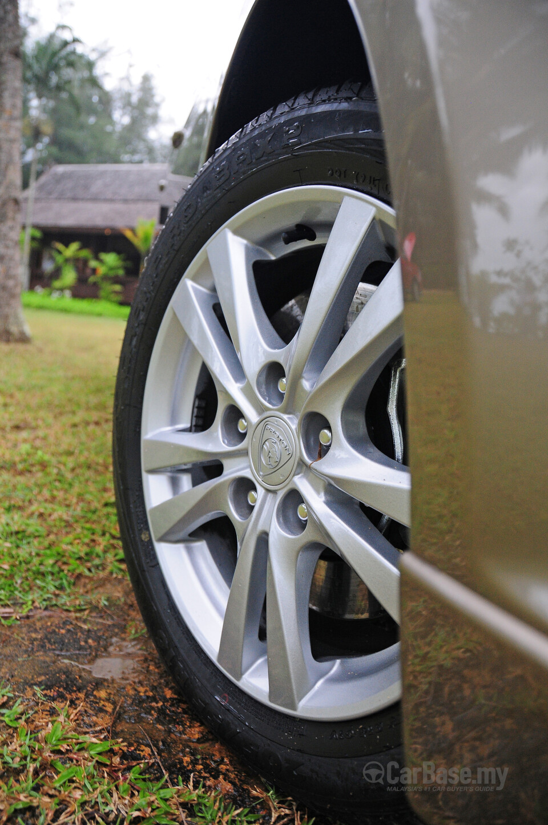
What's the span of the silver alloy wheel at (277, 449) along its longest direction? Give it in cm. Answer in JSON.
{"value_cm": 44.0}
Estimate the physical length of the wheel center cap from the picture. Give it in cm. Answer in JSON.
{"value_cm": 6.2}
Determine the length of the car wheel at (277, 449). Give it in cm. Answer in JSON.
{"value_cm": 60.0}
